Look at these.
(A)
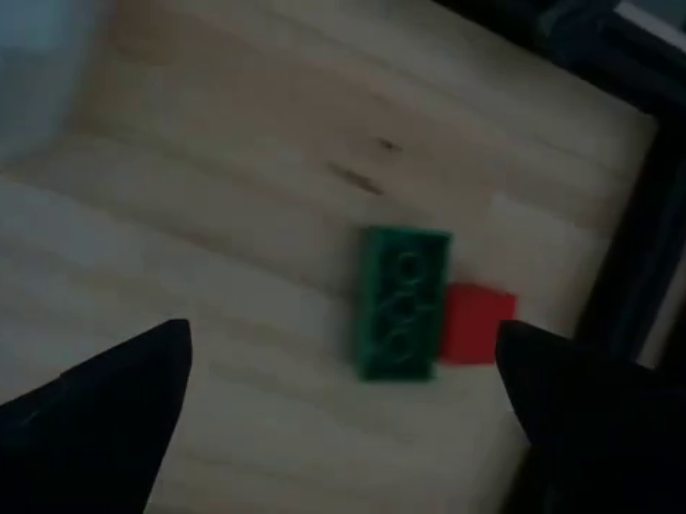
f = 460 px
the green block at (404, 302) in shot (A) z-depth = 19.7cm
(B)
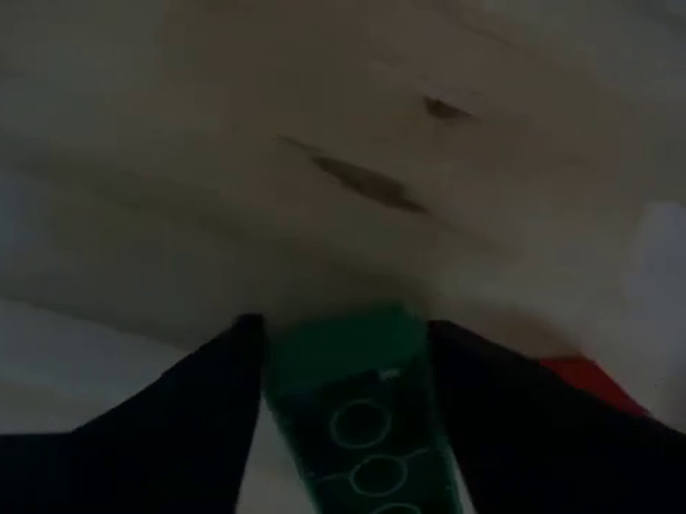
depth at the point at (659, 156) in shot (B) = 10.5cm
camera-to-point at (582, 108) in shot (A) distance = 23.1cm
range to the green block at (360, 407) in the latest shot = 9.2cm
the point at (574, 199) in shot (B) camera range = 10.5cm
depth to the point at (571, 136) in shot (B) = 9.9cm
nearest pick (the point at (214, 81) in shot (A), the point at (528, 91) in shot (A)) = the point at (214, 81) in shot (A)
